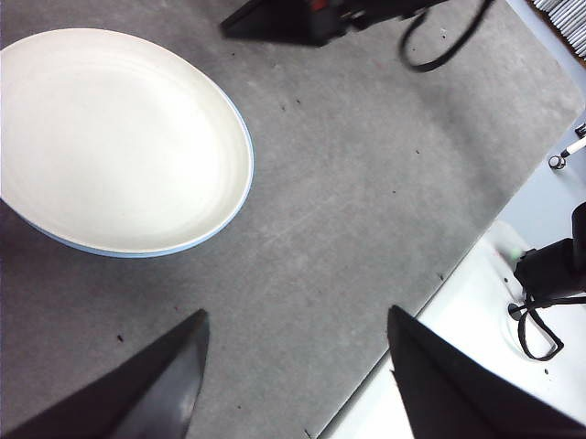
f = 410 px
finger-to-white plate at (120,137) gap (cm): 25.1
